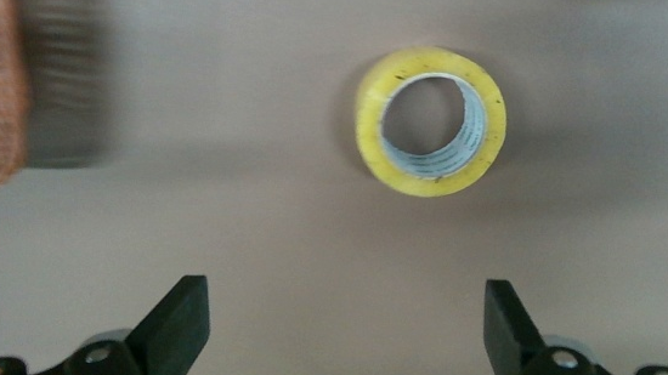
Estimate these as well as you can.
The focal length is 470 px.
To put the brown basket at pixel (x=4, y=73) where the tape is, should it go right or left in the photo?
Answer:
right
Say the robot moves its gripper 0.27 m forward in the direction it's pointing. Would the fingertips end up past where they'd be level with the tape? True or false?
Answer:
True
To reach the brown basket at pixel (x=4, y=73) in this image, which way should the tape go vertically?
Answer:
up
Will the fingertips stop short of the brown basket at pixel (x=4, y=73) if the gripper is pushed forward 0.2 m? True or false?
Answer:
False
